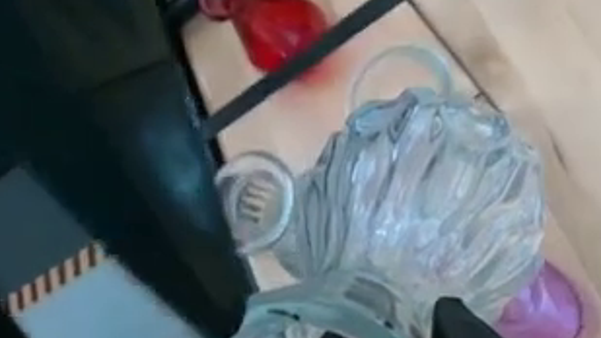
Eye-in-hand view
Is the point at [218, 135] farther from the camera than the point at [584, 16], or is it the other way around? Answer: the point at [584, 16]
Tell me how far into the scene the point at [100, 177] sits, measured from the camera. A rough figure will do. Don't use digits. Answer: seventy-four millimetres
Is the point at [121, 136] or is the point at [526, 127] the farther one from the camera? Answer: the point at [526, 127]
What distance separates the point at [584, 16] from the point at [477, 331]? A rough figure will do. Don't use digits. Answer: three hundred eighty-three millimetres
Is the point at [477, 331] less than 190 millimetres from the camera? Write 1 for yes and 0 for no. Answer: 1
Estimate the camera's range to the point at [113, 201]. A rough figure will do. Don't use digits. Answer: seventy-six millimetres
